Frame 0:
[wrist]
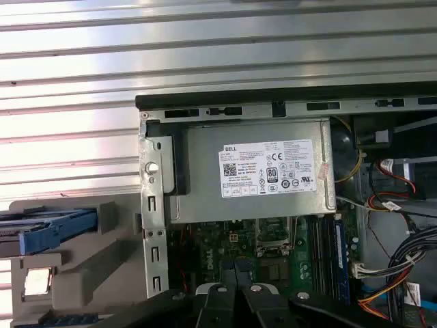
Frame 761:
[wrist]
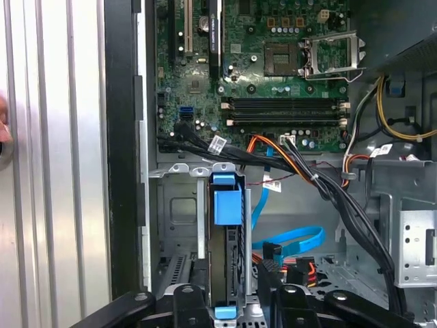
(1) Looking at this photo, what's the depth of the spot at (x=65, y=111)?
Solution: In this image, the depth of the spot at (x=65, y=111) is roughly 0.359m.
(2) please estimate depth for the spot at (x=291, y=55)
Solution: The z-distance from the camera to the spot at (x=291, y=55) is 0.343m.
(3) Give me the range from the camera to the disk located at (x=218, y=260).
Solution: The distance from the camera to the disk located at (x=218, y=260) is 0.214m.
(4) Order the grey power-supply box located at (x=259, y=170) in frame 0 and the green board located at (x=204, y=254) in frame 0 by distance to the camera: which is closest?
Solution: When the grey power-supply box located at (x=259, y=170) in frame 0 and the green board located at (x=204, y=254) in frame 0 are compared by distance to the camera, the closer is the grey power-supply box.
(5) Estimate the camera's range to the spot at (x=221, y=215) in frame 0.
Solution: The estimated depth of the spot at (x=221, y=215) in frame 0 from the camera is 0.219m.
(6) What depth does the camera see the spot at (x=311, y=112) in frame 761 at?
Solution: The spot at (x=311, y=112) in frame 761 appears at a camera distance of 0.343m.
